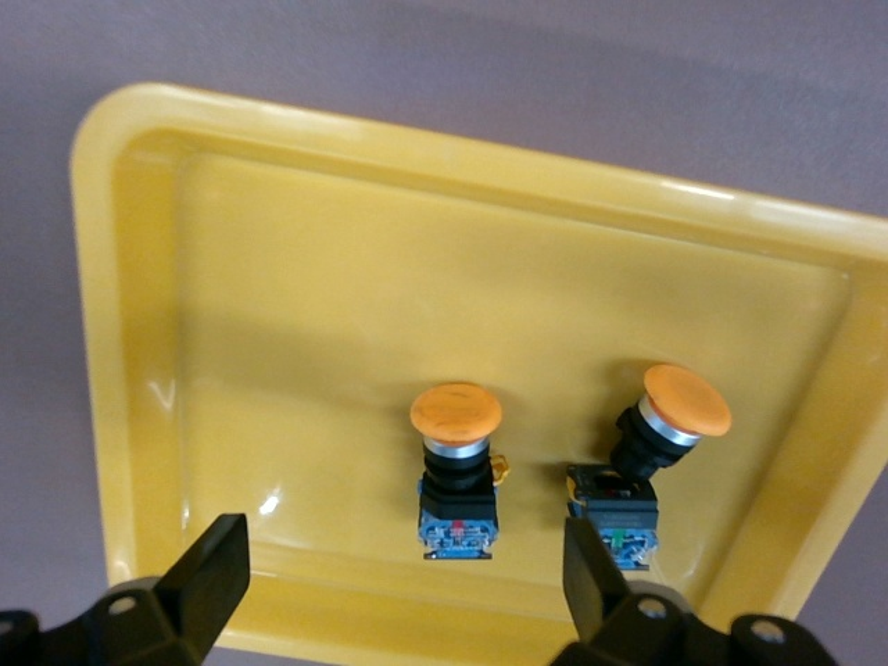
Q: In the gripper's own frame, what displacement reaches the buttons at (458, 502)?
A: 1.6 cm to the right, 2.1 cm down, 6.7 cm forward
